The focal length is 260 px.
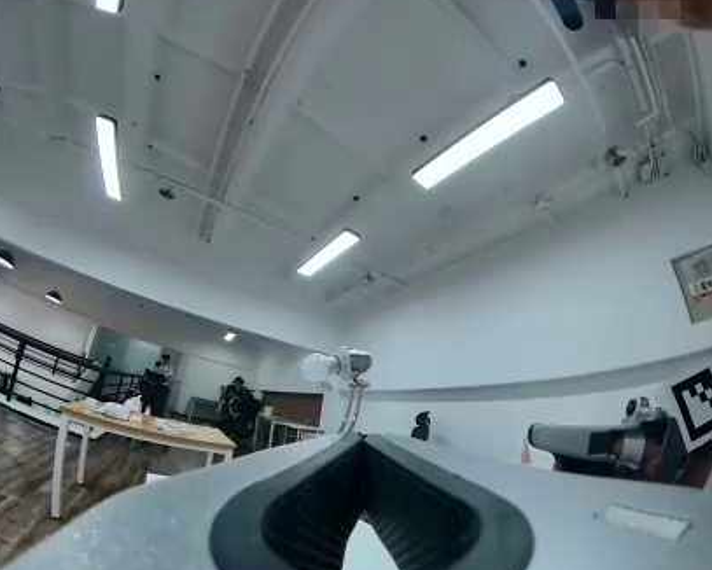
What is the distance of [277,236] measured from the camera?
3839 mm

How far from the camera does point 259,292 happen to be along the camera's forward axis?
4322 millimetres

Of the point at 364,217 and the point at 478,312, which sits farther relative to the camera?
the point at 364,217

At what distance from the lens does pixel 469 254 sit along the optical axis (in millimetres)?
3169

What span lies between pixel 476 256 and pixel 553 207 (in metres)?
1.058

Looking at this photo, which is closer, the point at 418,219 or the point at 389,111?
the point at 389,111

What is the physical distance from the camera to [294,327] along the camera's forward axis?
4.491 metres

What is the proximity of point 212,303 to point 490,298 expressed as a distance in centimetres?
388.8

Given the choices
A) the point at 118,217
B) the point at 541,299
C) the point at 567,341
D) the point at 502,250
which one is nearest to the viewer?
the point at 567,341

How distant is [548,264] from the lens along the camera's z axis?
228.7 centimetres

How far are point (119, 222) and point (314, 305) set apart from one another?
11.674ft

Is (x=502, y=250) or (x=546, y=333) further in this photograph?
(x=502, y=250)

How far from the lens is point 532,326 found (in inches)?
87.77

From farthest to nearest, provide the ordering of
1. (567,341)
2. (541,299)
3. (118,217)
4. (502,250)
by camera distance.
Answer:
(118,217) → (502,250) → (541,299) → (567,341)

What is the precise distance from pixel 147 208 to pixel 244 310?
7.593 ft

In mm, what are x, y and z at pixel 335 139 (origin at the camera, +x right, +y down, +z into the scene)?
(-204, -1434, 2417)

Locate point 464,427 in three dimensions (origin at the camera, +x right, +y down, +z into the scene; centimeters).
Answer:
(116.6, 151.4, 245.6)

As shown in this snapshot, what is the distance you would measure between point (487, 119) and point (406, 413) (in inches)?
127.11

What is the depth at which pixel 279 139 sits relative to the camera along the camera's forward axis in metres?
2.469

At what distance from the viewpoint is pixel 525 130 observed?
1.892 m

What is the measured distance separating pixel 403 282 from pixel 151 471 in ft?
13.479

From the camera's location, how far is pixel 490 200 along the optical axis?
2.627 meters

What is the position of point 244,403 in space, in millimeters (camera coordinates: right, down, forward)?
(-2158, 2245, 4520)
